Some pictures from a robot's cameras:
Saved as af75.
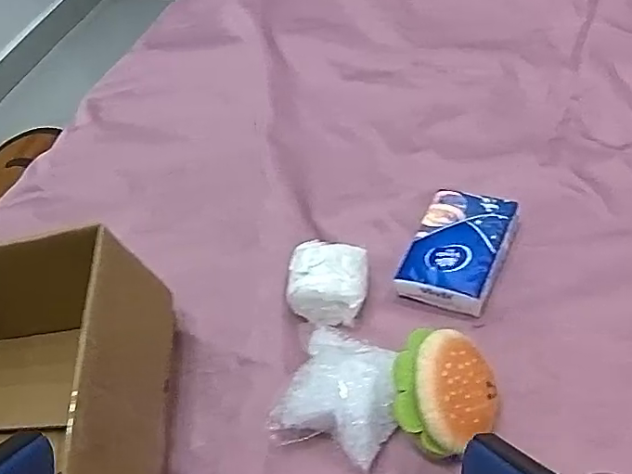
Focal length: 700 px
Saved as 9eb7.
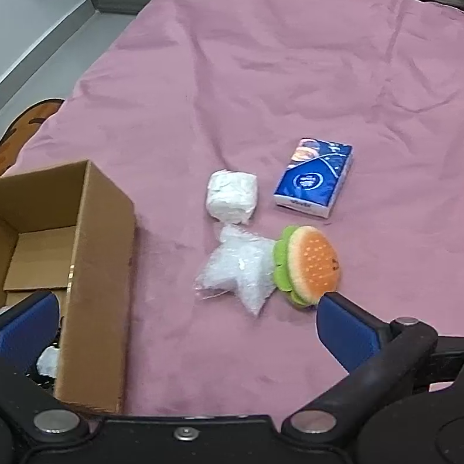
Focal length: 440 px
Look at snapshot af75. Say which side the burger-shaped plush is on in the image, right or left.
right

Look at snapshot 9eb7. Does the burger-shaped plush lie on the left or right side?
right

